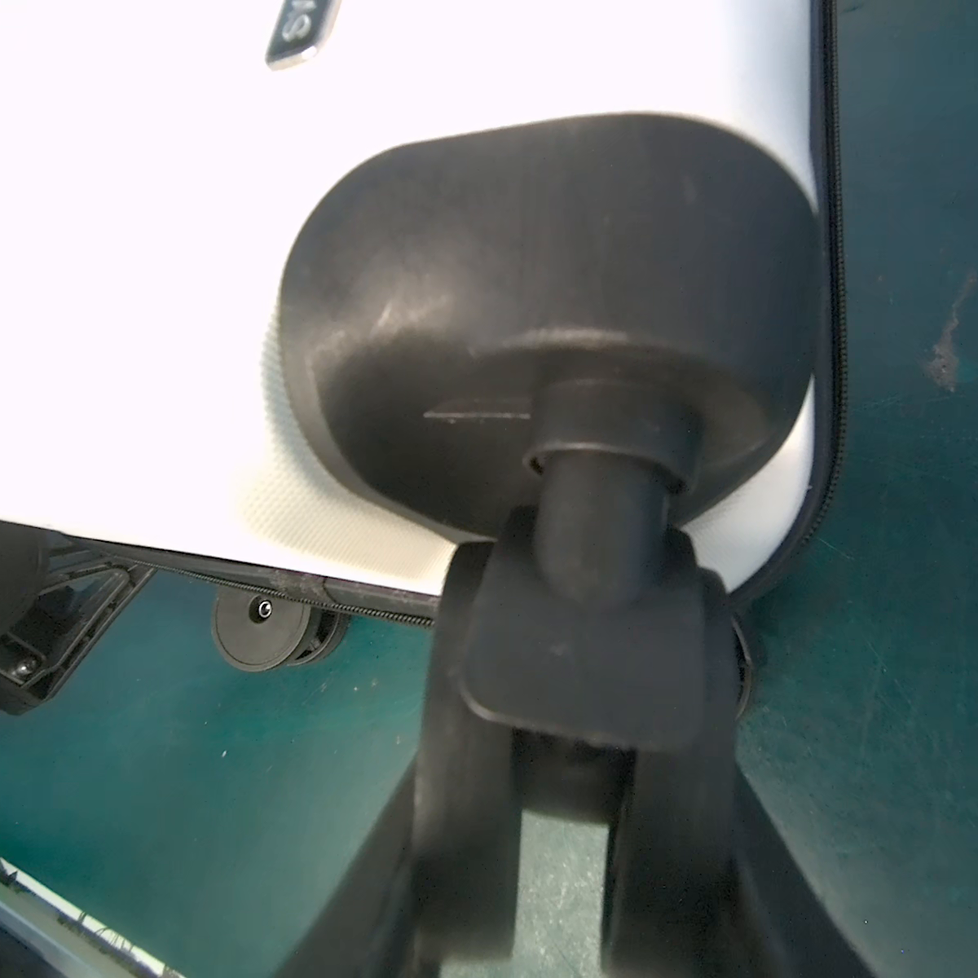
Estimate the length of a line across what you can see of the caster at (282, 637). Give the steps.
Real size ≈ 6.3 cm
Edge pixels: (213, 624), (334, 647)
Size in pixels = √((334 - 213)² + (647 - 624)²) = 123 px
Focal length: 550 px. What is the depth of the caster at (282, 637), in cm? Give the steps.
Depth = focal length × real size / size in pixels = 550 × 6.3 / 123 = 28.2 cm
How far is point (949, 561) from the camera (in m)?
0.227
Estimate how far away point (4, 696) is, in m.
0.237
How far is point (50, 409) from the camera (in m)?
0.114
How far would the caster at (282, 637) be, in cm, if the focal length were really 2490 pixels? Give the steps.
Depth = focal length × real size / size in pixels = 2490 × 6.3 / 123 = 127.5 cm
